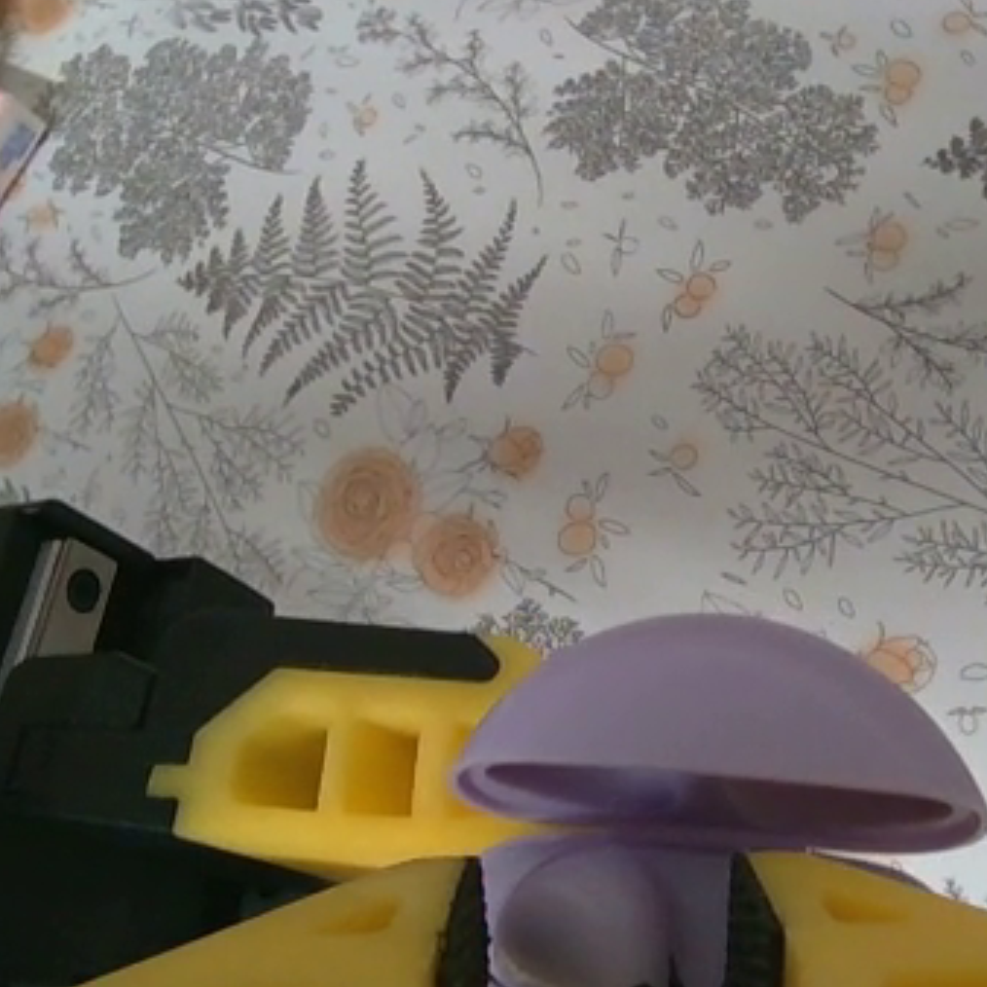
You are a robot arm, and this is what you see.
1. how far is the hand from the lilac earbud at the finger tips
0.5 centimeters
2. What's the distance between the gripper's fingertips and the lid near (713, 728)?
1.7 centimeters
